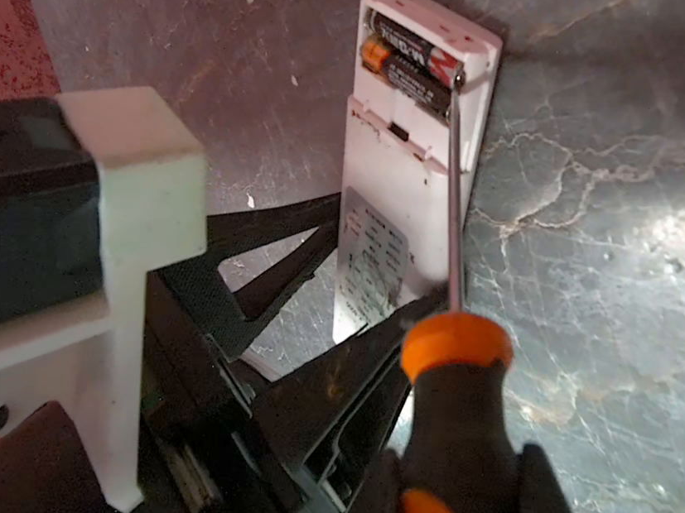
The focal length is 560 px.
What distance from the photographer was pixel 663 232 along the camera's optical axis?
0.13 meters

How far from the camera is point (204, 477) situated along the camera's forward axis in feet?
0.54

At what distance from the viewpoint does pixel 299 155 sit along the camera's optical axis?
0.880ft

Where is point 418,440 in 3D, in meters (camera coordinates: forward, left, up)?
(0.089, -0.012, -0.025)

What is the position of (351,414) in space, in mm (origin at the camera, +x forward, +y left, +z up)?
(184, -5, -44)

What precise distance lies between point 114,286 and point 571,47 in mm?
116

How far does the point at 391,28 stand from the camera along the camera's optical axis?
6.36 inches

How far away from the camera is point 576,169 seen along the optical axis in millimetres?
143

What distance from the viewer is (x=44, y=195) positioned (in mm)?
106

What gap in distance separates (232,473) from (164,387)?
0.03m

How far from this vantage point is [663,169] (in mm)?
122

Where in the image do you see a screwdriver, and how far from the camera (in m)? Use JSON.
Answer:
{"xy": [451, 391], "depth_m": 0.091}

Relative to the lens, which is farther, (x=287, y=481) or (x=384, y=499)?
(x=287, y=481)

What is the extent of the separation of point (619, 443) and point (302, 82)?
0.581 ft

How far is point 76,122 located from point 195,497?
0.09m

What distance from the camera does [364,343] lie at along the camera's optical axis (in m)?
0.18

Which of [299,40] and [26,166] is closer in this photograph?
[26,166]
